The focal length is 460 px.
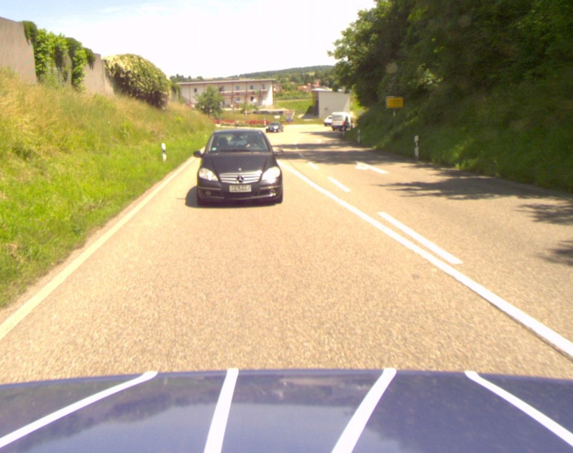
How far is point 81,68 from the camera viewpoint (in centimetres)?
2759

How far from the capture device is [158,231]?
7.85 m

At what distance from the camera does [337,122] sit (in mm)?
67421

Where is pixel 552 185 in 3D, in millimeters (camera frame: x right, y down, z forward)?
(6230, -1091, 11900)

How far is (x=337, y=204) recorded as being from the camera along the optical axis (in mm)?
10189

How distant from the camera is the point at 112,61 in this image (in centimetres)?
3331

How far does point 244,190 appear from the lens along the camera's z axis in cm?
1007

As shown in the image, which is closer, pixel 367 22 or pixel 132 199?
pixel 132 199

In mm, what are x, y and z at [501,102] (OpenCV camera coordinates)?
(8043, -4794, 18093)

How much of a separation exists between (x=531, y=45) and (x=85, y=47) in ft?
83.5

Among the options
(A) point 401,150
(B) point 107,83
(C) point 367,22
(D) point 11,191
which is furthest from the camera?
(C) point 367,22

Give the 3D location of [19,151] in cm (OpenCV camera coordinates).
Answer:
(-621, -169, 999)

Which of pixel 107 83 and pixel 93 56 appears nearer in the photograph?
pixel 93 56

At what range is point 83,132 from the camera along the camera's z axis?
53.8ft

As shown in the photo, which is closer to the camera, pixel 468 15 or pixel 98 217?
pixel 98 217

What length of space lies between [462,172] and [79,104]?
17932mm

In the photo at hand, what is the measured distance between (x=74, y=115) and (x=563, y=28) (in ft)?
54.9

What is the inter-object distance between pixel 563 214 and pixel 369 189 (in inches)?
177

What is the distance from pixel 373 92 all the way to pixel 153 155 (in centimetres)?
3188

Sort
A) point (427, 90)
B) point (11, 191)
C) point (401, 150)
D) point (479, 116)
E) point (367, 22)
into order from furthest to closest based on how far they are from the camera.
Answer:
point (367, 22) > point (427, 90) > point (401, 150) > point (479, 116) > point (11, 191)

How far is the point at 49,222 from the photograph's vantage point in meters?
7.73

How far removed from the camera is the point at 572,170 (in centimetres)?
1166

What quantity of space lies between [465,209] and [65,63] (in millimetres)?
25995
